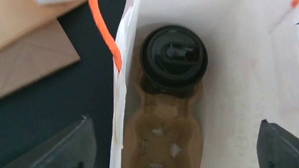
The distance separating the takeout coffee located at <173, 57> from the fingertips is 9 inches.
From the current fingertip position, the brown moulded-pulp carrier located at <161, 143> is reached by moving 1 inch left, 8 inches down and 8 inches forward.
